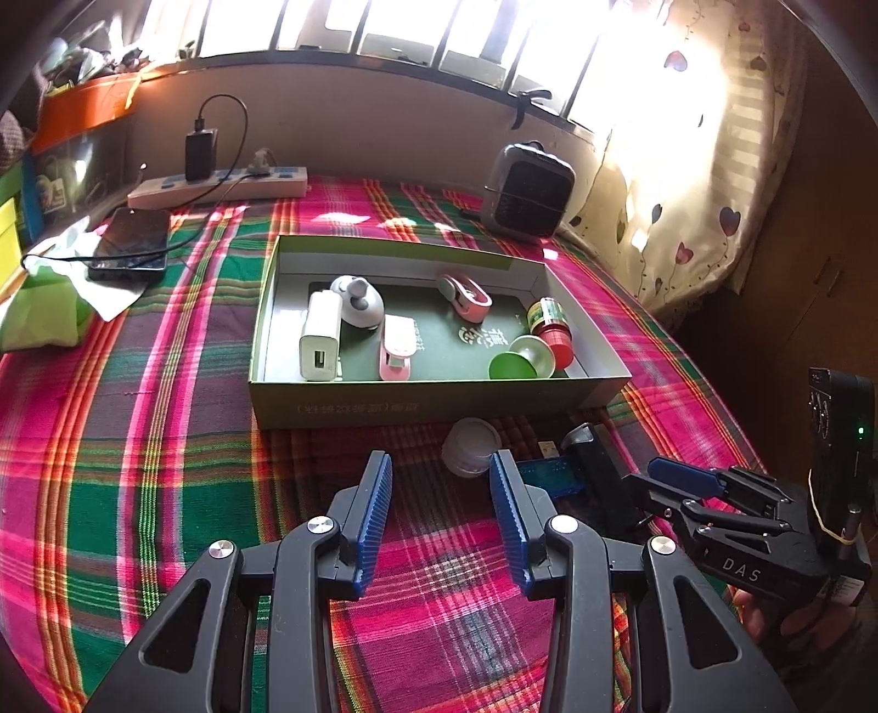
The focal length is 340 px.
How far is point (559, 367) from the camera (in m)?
0.238
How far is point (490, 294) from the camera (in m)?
0.298
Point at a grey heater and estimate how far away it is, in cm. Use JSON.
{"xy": [527, 192], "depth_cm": 39.1}
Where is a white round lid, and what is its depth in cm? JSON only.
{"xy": [471, 446], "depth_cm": 16.1}
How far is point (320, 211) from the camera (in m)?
0.346
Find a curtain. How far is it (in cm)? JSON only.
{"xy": [686, 165], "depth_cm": 47.0}
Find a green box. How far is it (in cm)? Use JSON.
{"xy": [417, 403], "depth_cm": 16.6}
